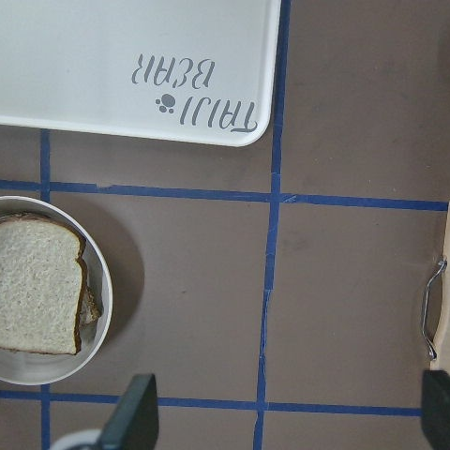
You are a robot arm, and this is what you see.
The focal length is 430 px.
the plate at (37,370) side relative to gripper (left/right): Left
axial distance tip to the plate at (37,370): 30.3 cm
tool tip to the bread at (23,296) along axis: 28.9 cm
the bread at (23,296) horizontal side vs hand: Left
